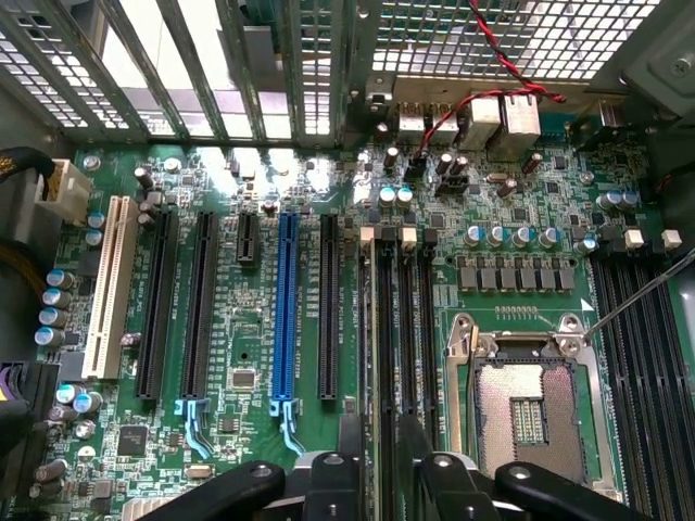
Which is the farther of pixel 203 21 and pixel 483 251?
pixel 203 21

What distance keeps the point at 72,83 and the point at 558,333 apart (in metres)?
0.255

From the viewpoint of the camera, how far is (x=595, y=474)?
0.197 metres

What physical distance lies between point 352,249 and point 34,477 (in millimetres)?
170

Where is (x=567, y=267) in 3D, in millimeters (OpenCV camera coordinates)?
(117, 1, 224)

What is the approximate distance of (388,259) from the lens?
0.216m

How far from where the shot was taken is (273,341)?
20.6cm

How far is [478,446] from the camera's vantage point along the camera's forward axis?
0.197 metres

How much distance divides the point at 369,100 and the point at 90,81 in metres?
0.129

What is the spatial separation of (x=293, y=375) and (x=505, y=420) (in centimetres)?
10.2

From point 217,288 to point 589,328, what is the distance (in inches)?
7.43

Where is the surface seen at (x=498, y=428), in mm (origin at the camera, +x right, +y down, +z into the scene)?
(72, 77, 199)

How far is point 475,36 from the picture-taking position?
0.612 feet

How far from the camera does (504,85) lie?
21.4 centimetres

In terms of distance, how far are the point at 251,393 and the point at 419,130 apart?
6.19 inches

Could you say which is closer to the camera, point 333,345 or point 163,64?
point 333,345

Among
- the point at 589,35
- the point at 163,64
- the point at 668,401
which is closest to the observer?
the point at 589,35

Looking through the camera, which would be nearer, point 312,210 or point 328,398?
point 328,398

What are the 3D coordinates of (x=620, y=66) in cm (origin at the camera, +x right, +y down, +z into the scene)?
(13.1, -9.5, 20.1)

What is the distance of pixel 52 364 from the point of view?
19.2 centimetres

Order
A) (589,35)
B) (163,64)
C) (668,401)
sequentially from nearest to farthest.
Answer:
(589,35), (668,401), (163,64)

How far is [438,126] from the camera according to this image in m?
0.206

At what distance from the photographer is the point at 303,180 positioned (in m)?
0.231
